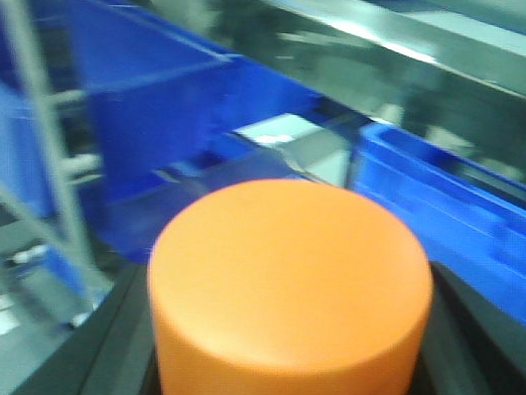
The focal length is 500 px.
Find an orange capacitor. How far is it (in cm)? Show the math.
Pixel: (291, 287)
Edge pixels: (151, 301), (430, 301)
Size in the image = 430 - 151 = 279 px
True size ≈ 4.6 cm
Depth = focal length * true size / size in the image = 500 * 4.6 / 279 = 8.2 cm
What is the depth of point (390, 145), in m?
0.719
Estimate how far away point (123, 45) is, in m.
0.931
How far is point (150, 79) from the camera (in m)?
0.692
